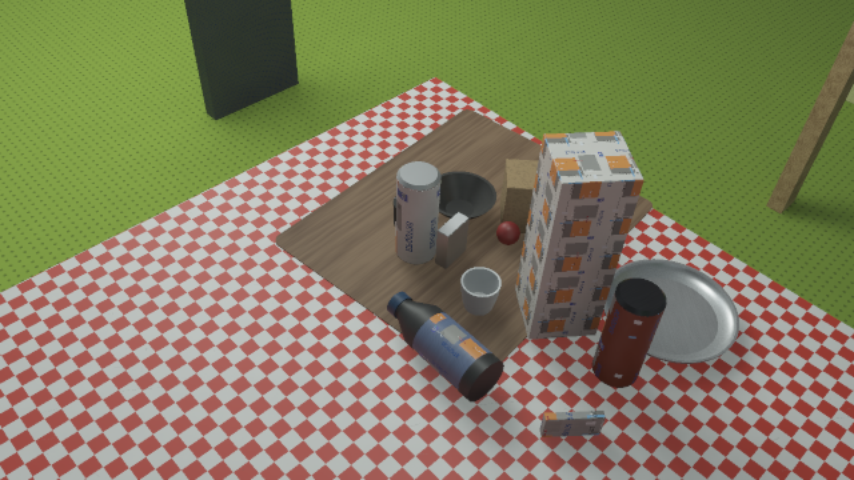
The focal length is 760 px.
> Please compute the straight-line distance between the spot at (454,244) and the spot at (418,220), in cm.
6.7 cm
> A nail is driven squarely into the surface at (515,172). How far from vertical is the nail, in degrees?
0°
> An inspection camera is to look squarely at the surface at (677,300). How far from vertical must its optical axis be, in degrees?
0°
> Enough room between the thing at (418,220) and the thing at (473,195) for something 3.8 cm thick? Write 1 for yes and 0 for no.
0
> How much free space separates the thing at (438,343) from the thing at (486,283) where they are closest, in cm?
3.9 cm
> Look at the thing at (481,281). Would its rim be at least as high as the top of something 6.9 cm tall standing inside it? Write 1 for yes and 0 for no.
0
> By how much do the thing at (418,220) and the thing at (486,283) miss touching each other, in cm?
6.7 cm
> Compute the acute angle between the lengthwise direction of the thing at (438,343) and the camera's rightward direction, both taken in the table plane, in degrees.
48°
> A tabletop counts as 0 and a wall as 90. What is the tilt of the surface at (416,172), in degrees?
0°
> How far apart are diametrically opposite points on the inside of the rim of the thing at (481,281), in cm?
4.4 cm
